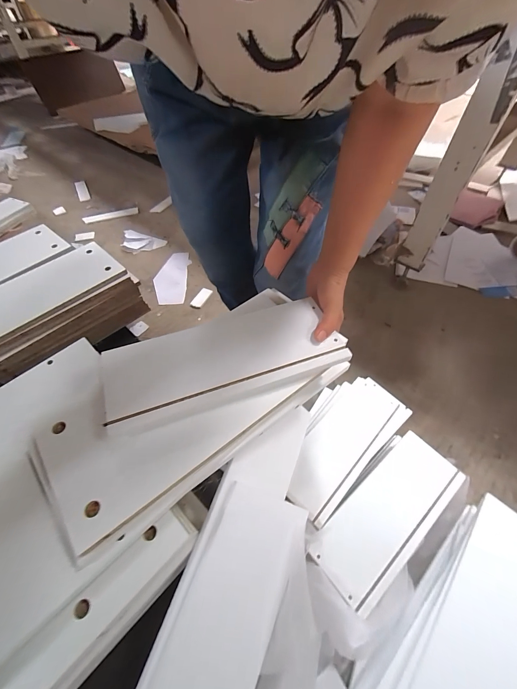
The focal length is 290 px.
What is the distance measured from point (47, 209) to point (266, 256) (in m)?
1.448

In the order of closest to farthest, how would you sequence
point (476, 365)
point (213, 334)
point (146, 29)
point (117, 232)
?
point (146, 29) → point (213, 334) → point (476, 365) → point (117, 232)

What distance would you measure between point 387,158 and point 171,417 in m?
0.371

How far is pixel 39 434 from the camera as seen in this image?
334 millimetres

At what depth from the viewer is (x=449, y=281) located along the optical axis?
3.438 feet

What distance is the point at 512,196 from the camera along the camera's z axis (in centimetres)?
134.7

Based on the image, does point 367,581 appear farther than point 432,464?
No

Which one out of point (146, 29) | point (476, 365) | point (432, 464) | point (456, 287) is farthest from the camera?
point (456, 287)

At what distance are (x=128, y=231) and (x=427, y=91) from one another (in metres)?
1.257

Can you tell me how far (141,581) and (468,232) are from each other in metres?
1.510

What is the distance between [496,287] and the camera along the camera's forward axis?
102.0 cm

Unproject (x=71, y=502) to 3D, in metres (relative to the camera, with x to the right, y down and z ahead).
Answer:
(-0.186, 0.157, 0.286)

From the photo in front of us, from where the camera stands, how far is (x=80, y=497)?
0.948ft

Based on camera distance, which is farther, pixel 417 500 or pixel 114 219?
pixel 114 219

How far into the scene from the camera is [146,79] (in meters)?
0.381

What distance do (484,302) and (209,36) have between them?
114.8cm

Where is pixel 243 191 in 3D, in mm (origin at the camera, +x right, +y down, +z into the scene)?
(-27, -275, 517)

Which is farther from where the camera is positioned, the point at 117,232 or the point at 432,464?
the point at 117,232

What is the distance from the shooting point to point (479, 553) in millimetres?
539

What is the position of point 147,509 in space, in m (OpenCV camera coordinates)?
(-0.115, 0.170, 0.297)

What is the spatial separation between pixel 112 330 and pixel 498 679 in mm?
991

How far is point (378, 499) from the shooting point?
51.4 centimetres

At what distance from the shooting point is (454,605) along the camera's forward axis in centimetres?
52.0
